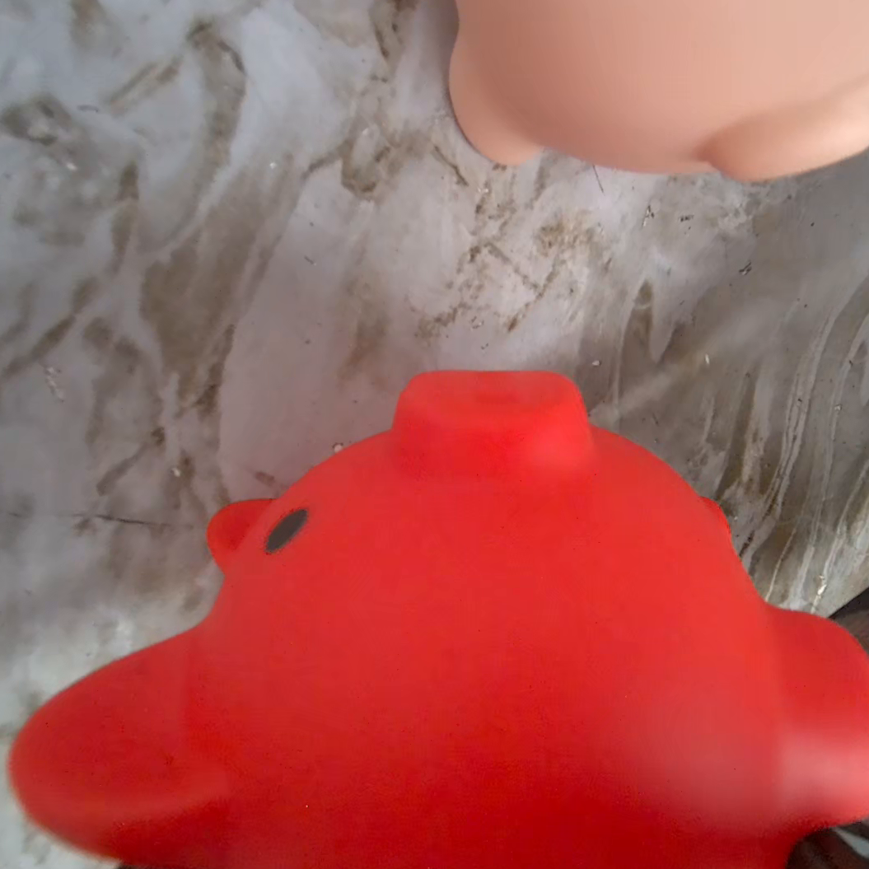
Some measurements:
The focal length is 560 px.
How big is the gap between the gripper tips and the peach-pink piggy bank at (x=750, y=86), in m? Just the number.

0.116

